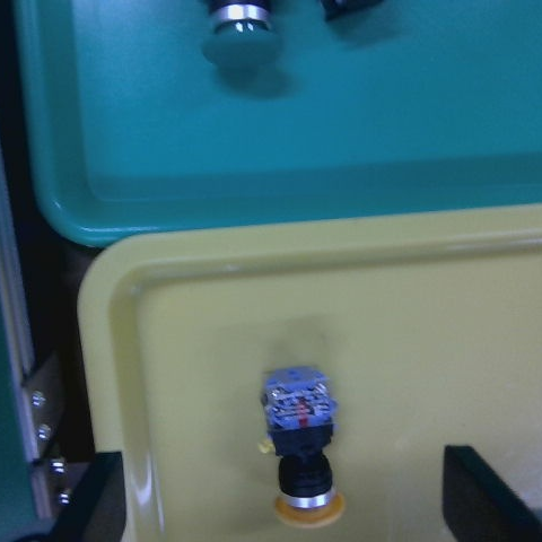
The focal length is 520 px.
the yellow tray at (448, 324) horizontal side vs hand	right
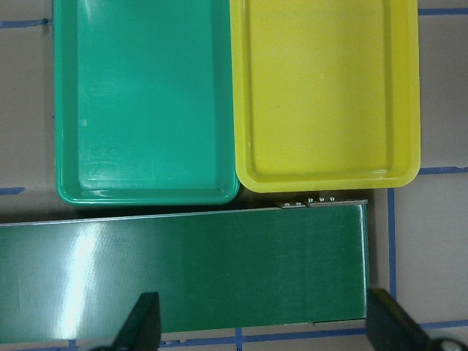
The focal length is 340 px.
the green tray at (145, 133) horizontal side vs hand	left
